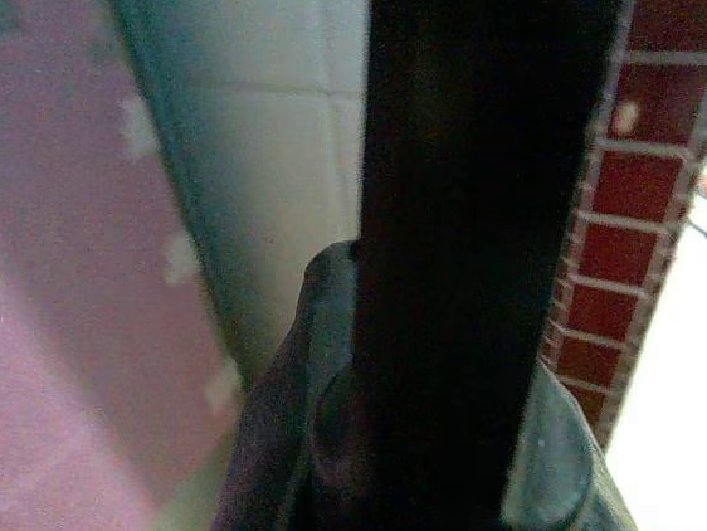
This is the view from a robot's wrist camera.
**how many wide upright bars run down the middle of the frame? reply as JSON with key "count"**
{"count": 1}

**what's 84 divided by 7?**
84 divided by 7 is 12.

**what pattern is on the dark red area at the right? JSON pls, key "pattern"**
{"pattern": "grid of pale lines"}

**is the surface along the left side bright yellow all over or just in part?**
It isn't yellow, the surface on the left is pink.

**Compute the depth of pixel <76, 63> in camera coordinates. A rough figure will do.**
304 millimeters

